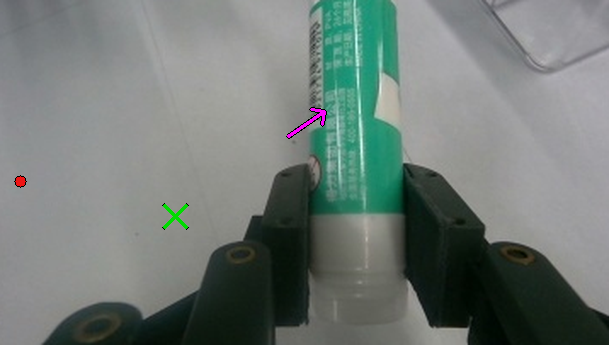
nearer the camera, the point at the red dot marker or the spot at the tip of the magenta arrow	The spot at the tip of the magenta arrow.
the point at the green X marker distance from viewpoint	17 cm.
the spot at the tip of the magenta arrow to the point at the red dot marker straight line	19 cm.
